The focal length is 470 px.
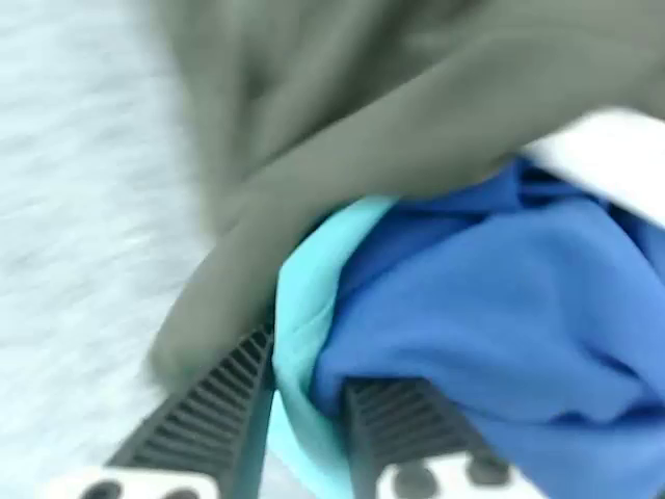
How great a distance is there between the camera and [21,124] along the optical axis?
21.5 cm

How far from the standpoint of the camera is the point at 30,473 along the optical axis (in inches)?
9.02

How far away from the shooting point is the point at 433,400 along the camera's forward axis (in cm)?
9.6

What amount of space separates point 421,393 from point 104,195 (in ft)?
0.58

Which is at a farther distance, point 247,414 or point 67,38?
point 67,38

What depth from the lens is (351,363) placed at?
0.10 m

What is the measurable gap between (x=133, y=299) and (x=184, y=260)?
0.03m

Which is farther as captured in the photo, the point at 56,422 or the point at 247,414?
the point at 56,422

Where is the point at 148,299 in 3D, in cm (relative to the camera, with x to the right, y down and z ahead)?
(-8.5, 2.3, 22.0)

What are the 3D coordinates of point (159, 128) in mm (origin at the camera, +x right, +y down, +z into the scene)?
(-76, -54, 209)

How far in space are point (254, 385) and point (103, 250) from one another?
15.0cm

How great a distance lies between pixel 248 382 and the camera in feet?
0.34

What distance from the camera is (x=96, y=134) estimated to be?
0.21m

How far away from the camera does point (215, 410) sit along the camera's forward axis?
0.304ft

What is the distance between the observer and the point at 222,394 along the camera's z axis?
0.10m

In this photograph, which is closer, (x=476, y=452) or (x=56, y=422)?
(x=476, y=452)

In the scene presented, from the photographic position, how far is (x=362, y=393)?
0.331 feet

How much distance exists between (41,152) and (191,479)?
0.20m

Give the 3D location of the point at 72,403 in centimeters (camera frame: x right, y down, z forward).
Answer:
(-12.3, 7.3, 22.5)
